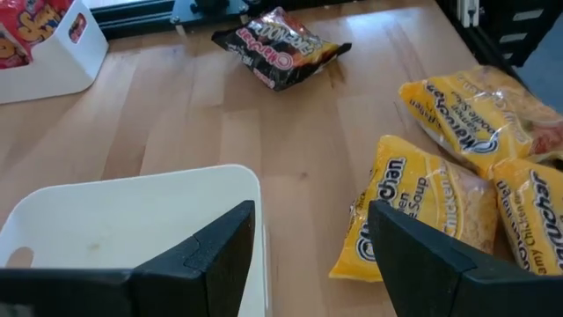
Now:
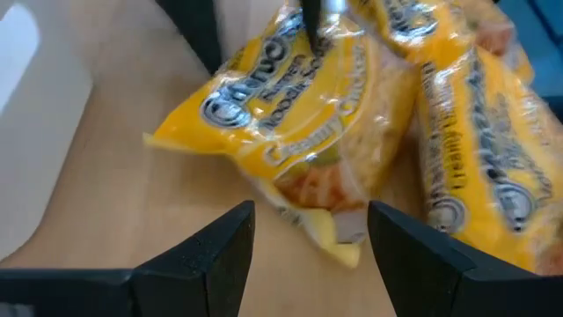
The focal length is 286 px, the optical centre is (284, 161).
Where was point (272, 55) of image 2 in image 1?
[385, 195]
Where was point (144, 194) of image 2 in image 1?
[324, 304]
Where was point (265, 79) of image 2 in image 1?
hidden
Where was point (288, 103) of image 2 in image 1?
hidden
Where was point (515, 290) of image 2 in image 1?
on the gripper
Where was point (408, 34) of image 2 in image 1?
[476, 149]
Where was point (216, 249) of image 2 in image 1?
on the gripper
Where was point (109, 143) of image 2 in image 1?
[291, 271]
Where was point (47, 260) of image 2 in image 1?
out of view
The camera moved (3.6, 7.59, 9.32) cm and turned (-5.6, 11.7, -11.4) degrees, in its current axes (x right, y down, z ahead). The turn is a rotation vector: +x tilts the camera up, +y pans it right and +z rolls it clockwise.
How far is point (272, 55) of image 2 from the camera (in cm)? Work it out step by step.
In image 1: (385, 195)
Lens distortion: small
Corrected for the turn = (385, 195) rotated by (5.6, -11.7, 11.4) degrees = (317, 179)
Parallax in y = 179 - 55 = 124 px
Pixels from centre = 179 - 161 = 18 px
Depth = (focal length · move down - pixels from centre · move ahead) / parallax = (286 · 7.59 - 18 · 9.32) / 124 = (2170.74 - 167.76) / 124 = 2002.98 / 124 = 16.2 cm
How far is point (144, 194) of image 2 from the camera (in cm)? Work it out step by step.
In image 1: (324, 304)
Lens distortion: small
Corrected for the turn = (324, 304) rotated by (5.6, -11.7, 11.4) degrees = (240, 270)
Parallax in x = 240 - 144 = 96 px
Pixels from centre = 240 - 284 = -44 px
Depth = (focal length · move right - pixels from centre · move ahead) / parallax = (286 · 3.6 - (-44) · 9.32) / 96 = (1029.6 - (-410.08)) / 96 = 1439.68 / 96 = 15.0 cm
